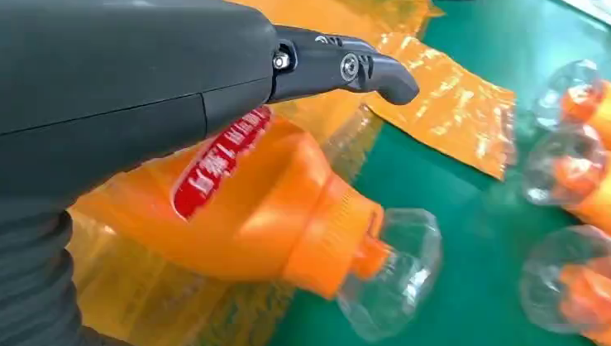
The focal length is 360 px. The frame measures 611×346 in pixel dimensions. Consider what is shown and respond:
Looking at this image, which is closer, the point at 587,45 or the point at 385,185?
the point at 385,185

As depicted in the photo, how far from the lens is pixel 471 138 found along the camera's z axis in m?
0.25

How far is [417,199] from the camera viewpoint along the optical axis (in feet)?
0.71

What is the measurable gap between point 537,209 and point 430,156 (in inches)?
3.00

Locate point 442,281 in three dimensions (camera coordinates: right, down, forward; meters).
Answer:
(0.073, 0.057, 0.188)

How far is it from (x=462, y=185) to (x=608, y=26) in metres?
0.34

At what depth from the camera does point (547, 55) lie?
0.33m

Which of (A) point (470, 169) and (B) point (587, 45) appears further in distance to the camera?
(B) point (587, 45)

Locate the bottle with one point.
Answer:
[271, 220]

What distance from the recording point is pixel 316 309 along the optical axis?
0.549ft

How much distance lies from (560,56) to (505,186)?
0.19 meters

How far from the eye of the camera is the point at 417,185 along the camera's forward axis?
0.22m

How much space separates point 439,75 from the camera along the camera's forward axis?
274 mm

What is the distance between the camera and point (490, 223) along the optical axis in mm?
216

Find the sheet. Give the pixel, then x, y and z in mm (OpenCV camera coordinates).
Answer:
(453, 104), at (108, -50, 261)

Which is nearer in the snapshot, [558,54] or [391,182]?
[391,182]

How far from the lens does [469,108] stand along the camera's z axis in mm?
262

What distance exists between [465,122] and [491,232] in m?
0.08

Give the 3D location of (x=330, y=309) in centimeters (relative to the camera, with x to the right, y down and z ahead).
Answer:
(1.2, 6.4, 16.8)
